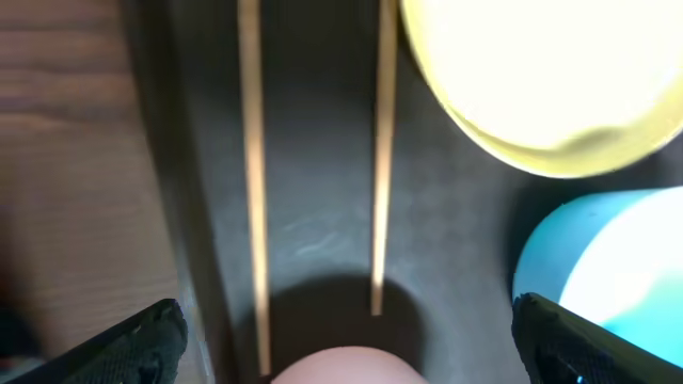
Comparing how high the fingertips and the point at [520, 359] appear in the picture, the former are higher.
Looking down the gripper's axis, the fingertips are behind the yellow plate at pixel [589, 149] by 10.3 centimetres.
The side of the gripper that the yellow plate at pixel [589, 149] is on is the right.
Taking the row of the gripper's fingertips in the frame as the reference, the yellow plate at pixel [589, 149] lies above it.
